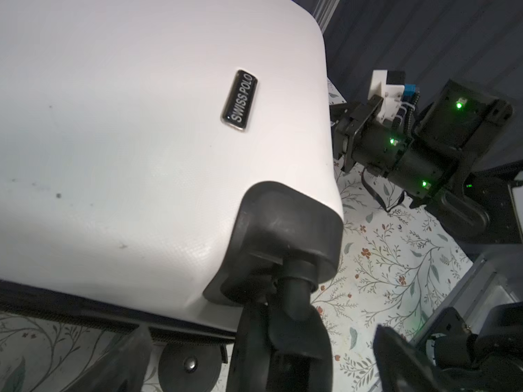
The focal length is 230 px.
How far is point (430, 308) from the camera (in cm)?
40.4
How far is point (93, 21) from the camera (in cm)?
13.9
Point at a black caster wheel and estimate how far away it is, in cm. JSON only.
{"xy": [191, 364], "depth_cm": 23.3}
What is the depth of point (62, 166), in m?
0.10
